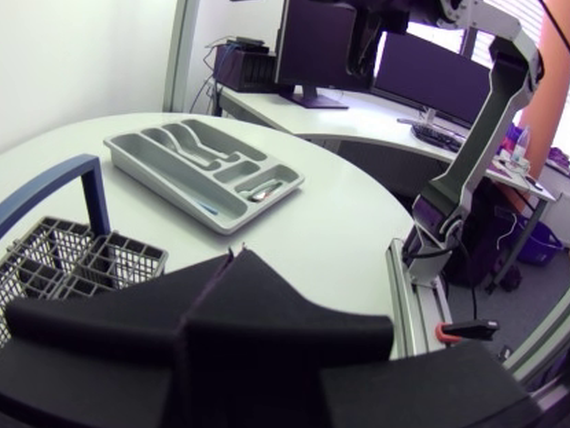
**Question:** Can you tell how far the organizer at pixel [179, 169] is from the camera?
**Answer:** I'd estimate 0.591m.

**Question:** Along the optical axis, what's the offset from the basket at pixel [46, 269] to the spot at [338, 198]?
**Answer:** Estimated 0.499m.

**Question:** So how far away from us is the spot at [25, 125] in this picture?
**Answer:** 0.573m or so.

**Question:** Is the separation between the spot at [445, 236] and the camera under 0.7m? (Y/N)
**Answer:** Y.

